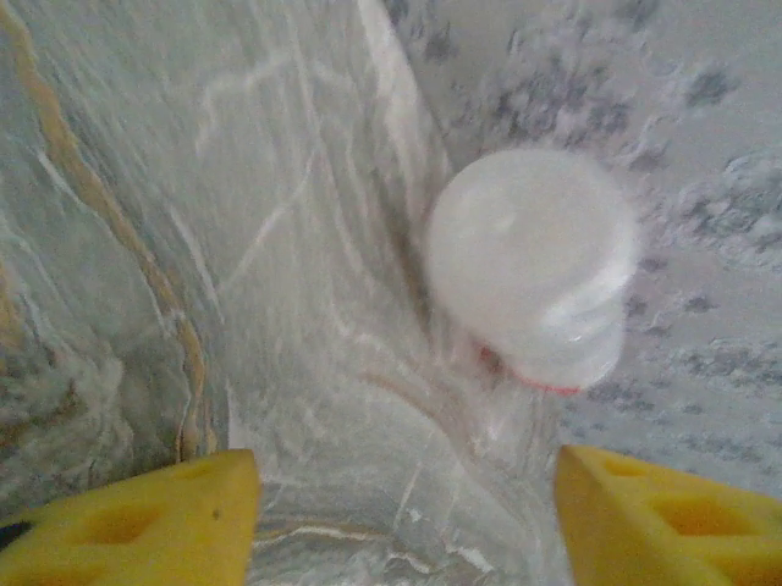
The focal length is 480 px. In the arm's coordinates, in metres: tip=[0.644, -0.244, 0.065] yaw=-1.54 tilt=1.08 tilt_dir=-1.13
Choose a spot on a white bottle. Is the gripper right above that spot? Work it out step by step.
White bottle: at (530, 250)
Spot straight below the gripper: (271, 437)
Offset right in the picture ≈ 0.061 m
Offset up in the picture ≈ 0.042 m
Picture right, in the arm's axes = (cos(yaw), sin(yaw)) = (cos(-1.54), sin(-1.54)) = (0.031, -1.000)
Picture up, in the arm's axes = (-sin(yaw), cos(yaw)) = (1.000, 0.031)
Move = offset right * picture right + offset up * picture up = 0.061 * (0.031, -1.000) + 0.042 * (1.000, 0.031) = (0.044, -0.060) m
New position = tip + move = (0.644, -0.244) + (0.044, -0.060) = (0.688, -0.304) m
Length of the move = sqrt(0.044^2 + (-0.060)^2) = 0.074 m
Lined up (within 0.02 m)? 0.074 >= 0.02, so no
